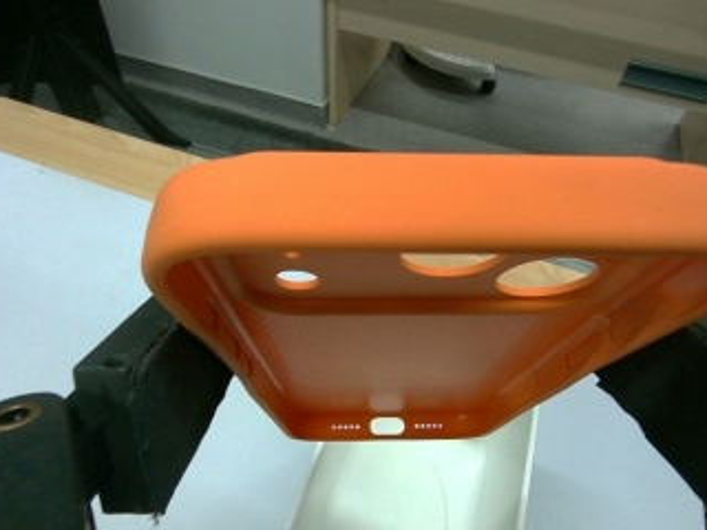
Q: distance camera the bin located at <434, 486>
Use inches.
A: 11.7 inches
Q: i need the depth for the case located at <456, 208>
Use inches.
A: 1.9 inches
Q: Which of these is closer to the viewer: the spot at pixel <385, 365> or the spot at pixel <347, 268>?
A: the spot at pixel <347, 268>
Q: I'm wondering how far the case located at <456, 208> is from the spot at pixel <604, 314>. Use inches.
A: 1.7 inches
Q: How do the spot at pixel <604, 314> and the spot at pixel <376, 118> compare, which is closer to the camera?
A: the spot at pixel <604, 314>
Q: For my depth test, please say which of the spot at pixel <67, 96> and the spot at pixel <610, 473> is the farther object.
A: the spot at pixel <67, 96>
